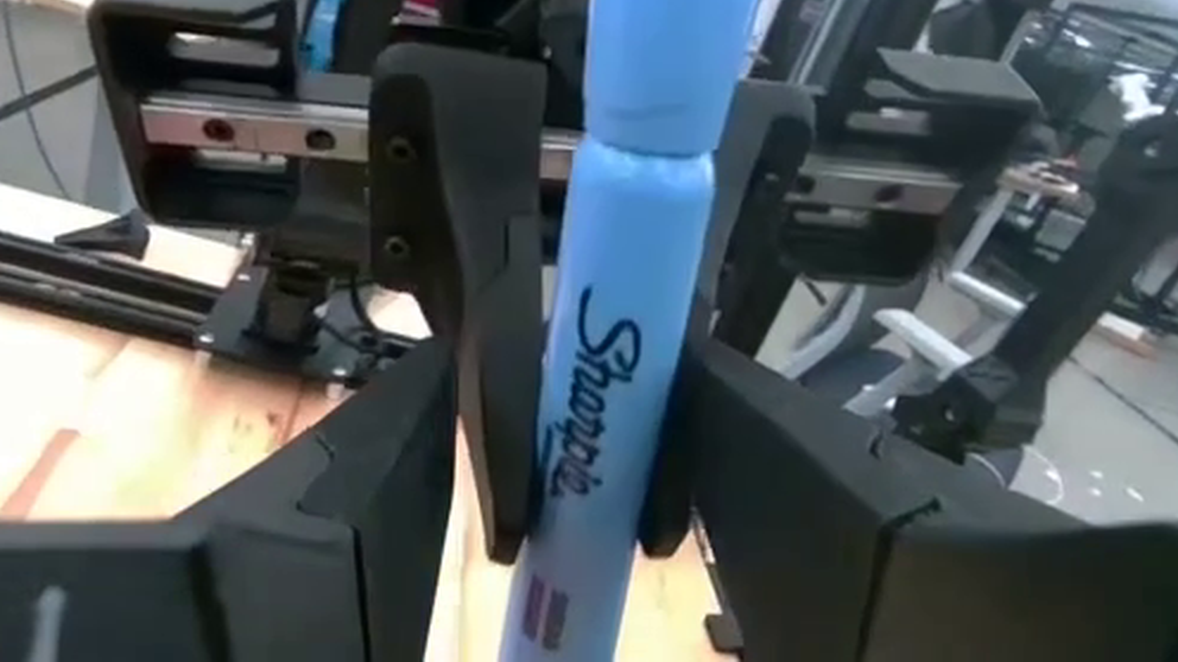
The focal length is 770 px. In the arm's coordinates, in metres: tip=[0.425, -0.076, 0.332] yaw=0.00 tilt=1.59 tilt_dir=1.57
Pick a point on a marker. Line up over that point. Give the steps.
Marker: at (621, 283)
Where the gripper would land: (568, 389)
Offset right in the image ≈ -0.004 m
Offset up in the image ≈ -0.016 m, ignoring height (the point only appears above the landing spot because of the viewpoint)
Image right, in the arm's axes = (cos(yaw), sin(yaw)) = (cos(0.00), sin(0.00)) = (1.000, 0.000)
Image up, in the arm's axes = (-sin(yaw), cos(yaw)) = (0.000, 1.000)
Move = offset right * image right + offset up * image up = -0.004 * (1.000, 0.000) + (-0.016) * (0.000, 1.000) = (-0.004, -0.016) m
Target = tip + move = (0.425, -0.076) + (-0.004, -0.016) = (0.421, -0.092) m
Length of the move = sqrt((-0.004)^2 + (-0.016)^2) = 0.016 m
Lined up already (within 0.02 m)? 0.016 < 0.02, so yes
